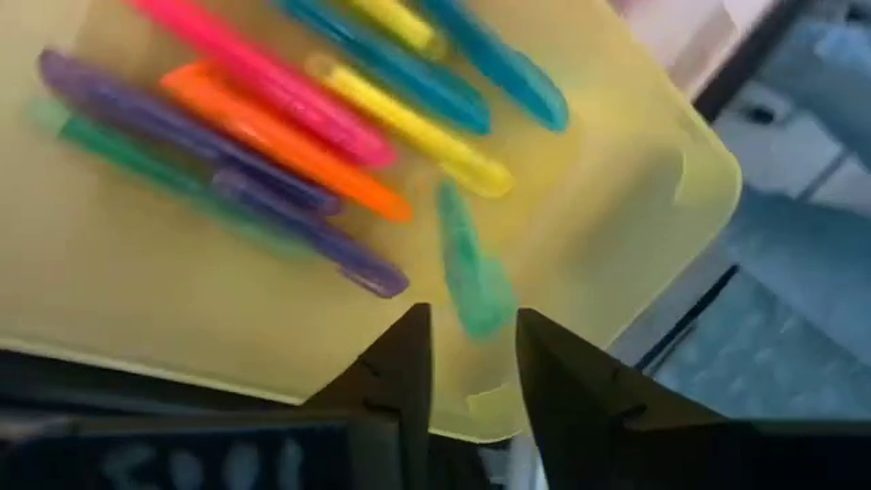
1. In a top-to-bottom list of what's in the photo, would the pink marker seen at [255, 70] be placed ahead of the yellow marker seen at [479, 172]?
yes
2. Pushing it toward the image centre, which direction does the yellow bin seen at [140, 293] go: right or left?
right
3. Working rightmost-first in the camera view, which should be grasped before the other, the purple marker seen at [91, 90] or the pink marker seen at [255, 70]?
the pink marker
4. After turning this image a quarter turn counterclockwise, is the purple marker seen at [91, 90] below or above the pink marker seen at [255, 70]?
below
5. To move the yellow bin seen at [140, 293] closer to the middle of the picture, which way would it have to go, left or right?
right
